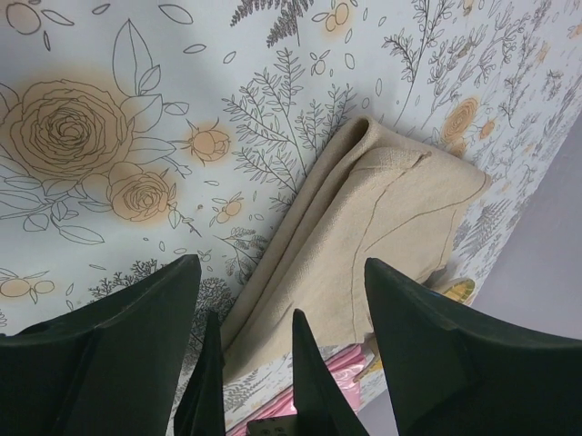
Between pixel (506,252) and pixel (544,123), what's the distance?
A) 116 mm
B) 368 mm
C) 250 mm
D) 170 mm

B

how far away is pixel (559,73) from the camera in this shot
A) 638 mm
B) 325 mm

B

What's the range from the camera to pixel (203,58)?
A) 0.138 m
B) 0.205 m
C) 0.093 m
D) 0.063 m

A

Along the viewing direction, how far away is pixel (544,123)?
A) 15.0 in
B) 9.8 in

A

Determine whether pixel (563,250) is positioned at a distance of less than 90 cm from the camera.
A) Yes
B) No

A

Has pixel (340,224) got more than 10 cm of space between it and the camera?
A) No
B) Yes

B

